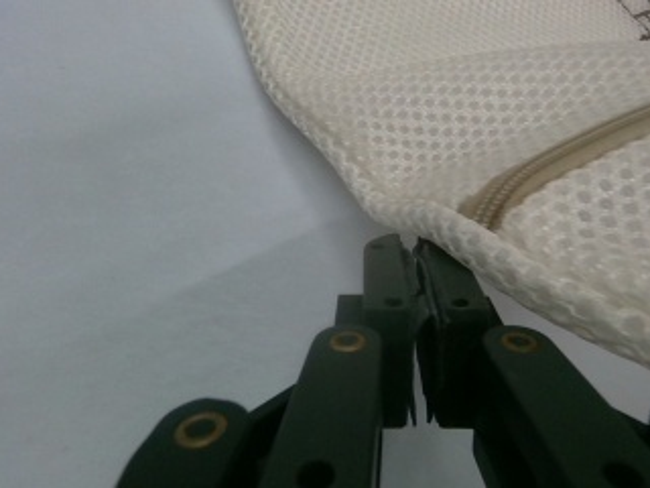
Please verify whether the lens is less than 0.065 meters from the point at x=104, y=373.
No
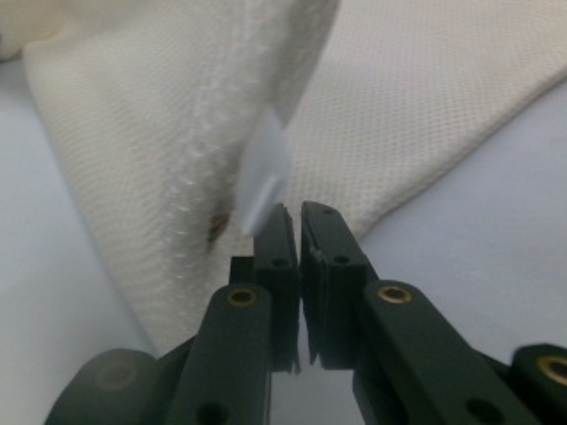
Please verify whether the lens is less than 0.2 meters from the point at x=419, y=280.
Yes
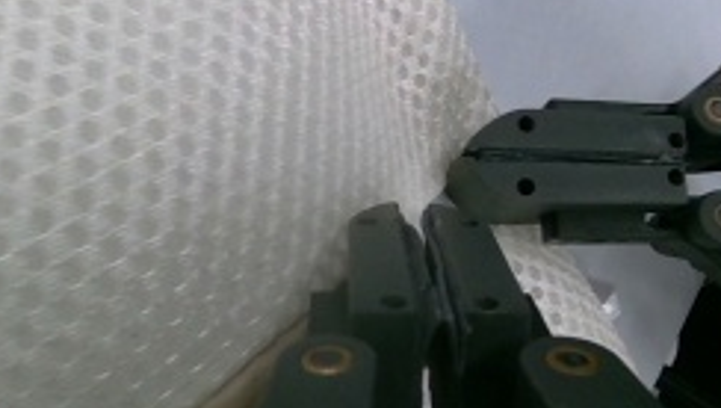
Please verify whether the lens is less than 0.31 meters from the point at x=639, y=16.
Yes
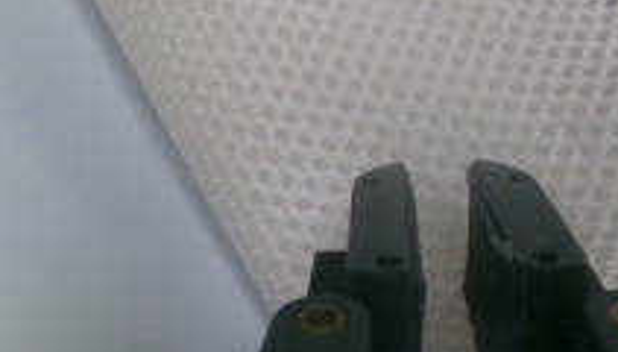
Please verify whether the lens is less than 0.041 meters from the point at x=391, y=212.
No
